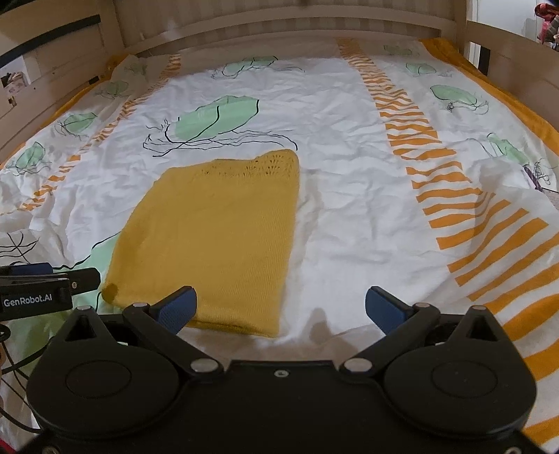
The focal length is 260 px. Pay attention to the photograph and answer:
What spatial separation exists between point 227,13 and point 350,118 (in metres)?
1.16

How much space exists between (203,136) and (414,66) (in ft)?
2.54

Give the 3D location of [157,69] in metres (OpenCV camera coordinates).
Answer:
(-0.644, -0.818, 1.044)

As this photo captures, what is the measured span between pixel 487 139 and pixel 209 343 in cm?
55.3

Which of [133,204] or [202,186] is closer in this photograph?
[202,186]

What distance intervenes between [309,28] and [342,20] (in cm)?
18.0

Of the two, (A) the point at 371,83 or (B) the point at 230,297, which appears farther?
(A) the point at 371,83

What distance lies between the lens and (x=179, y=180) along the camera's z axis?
33.4cm

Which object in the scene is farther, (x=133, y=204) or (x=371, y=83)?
(x=371, y=83)

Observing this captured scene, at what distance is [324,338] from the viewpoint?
195 mm

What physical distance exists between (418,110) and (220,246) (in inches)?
19.59

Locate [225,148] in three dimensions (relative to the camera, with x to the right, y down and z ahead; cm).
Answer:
(-10.4, -14.5, 44.9)

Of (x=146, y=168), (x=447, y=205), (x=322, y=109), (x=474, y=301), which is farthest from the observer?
(x=322, y=109)

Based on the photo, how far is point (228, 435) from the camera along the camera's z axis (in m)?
0.04

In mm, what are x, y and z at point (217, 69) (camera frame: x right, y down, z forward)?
(-287, -696, 960)

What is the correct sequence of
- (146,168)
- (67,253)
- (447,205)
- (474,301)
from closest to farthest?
1. (474,301)
2. (447,205)
3. (67,253)
4. (146,168)

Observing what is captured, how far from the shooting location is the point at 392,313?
3.76 inches

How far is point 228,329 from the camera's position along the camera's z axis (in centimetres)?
20.3

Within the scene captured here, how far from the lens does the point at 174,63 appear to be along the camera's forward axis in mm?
1069

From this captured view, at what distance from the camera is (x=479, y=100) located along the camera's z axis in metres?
0.49

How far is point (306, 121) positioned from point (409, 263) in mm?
360

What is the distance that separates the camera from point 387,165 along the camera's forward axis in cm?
34.7

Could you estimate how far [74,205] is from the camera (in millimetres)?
402
